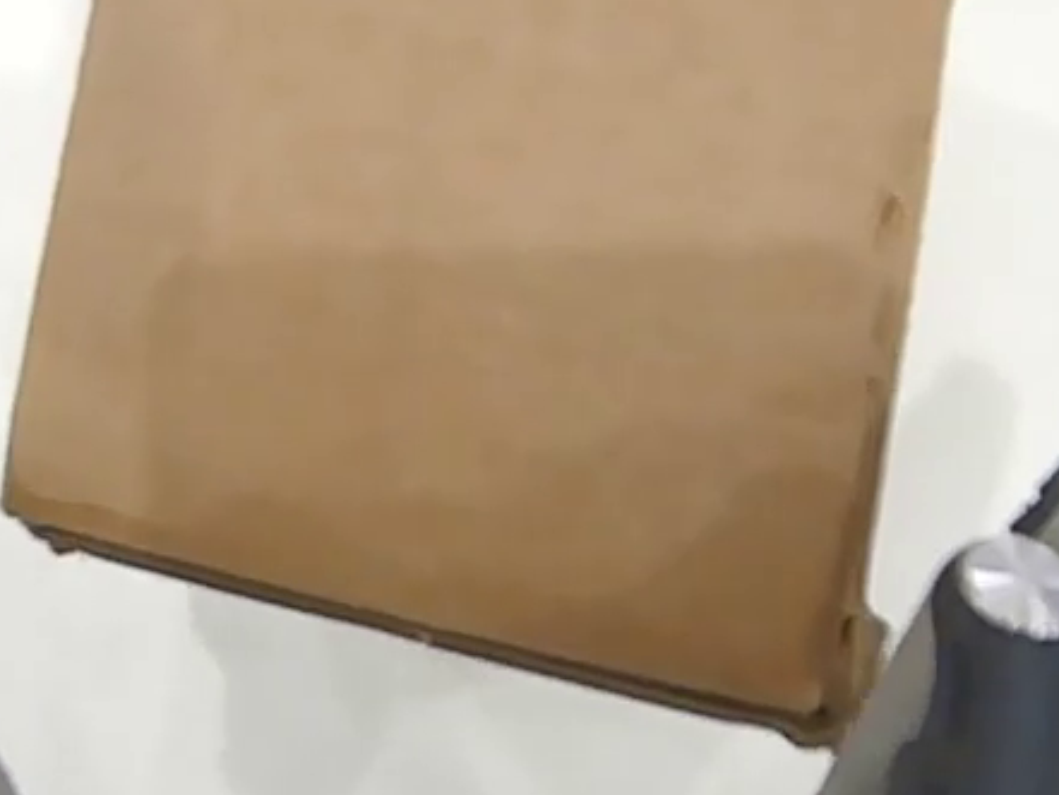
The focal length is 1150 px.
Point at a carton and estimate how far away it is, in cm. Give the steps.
Position in the image: (495, 229)
Endpoints: (64, 148), (914, 281)
Size in the image = √((914 − 64)² + (281 − 148)²) = 860 px
Actual size ≈ 7.6 cm
Depth = focal length × actual size ÷ size in the image = 1150 × 7.6 ÷ 860 = 10.2 cm
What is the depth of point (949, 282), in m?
0.174
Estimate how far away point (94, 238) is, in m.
0.102
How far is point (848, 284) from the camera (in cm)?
9.8
